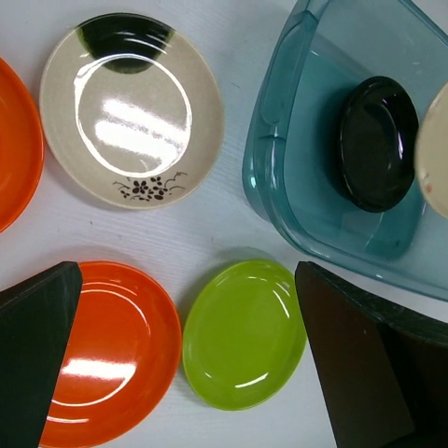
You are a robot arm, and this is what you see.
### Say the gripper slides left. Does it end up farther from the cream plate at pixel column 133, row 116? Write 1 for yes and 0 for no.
0

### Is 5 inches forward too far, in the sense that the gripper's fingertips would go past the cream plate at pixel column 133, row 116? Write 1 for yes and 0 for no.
0

